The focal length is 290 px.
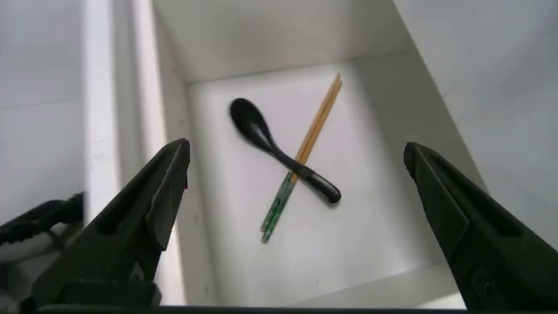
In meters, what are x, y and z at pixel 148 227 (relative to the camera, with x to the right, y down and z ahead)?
(-0.038, 0.021, 0.083)

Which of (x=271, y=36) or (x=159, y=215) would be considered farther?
(x=271, y=36)

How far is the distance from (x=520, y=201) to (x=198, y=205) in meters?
0.261

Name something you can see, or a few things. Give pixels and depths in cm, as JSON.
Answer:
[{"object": "spoon", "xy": [283, 157], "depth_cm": 35.9}, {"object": "chopsticks", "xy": [316, 131], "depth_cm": 38.1}]

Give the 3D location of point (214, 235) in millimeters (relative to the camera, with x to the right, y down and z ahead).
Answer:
(-72, 91, 325)

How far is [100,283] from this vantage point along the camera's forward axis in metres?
0.060

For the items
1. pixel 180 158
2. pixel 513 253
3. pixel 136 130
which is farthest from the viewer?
pixel 136 130

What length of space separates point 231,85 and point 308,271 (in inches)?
10.17

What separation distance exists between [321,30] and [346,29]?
3.5cm

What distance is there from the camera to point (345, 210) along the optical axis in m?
0.351

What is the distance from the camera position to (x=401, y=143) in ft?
1.263

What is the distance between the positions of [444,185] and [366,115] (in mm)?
323

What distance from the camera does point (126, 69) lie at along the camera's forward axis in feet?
0.699

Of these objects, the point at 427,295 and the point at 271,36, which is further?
the point at 271,36

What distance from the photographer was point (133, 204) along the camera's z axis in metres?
0.085

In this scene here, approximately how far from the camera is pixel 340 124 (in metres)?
0.397

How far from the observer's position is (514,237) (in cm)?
7.4

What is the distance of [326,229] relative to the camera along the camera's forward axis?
34.1 cm
